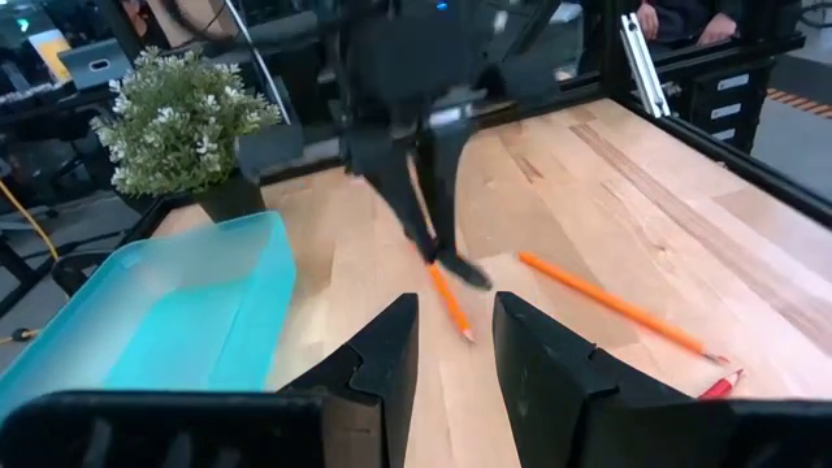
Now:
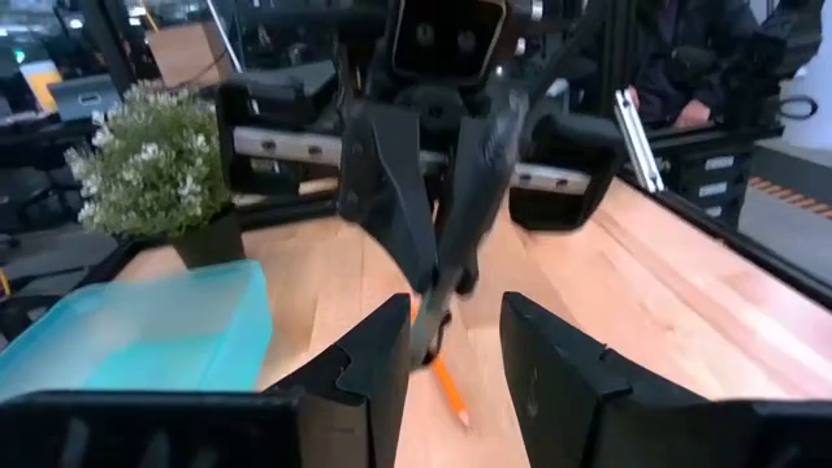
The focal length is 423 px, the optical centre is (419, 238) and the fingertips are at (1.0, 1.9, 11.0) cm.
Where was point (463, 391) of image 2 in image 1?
[466, 311]
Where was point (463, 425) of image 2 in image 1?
[467, 340]
